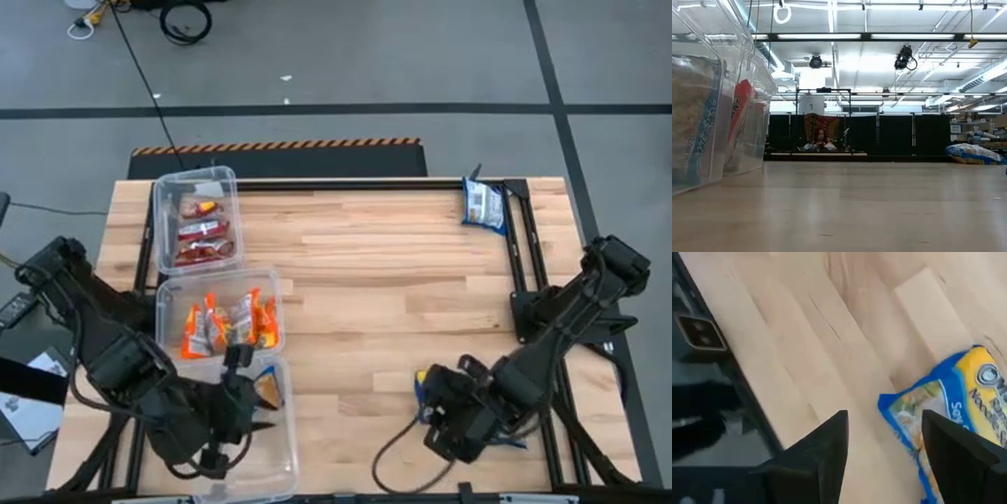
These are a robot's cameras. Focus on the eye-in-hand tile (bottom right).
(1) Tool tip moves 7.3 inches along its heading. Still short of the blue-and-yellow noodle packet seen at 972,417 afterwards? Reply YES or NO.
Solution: NO
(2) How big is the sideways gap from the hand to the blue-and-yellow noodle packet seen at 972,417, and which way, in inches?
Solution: 3.2 inches to the right
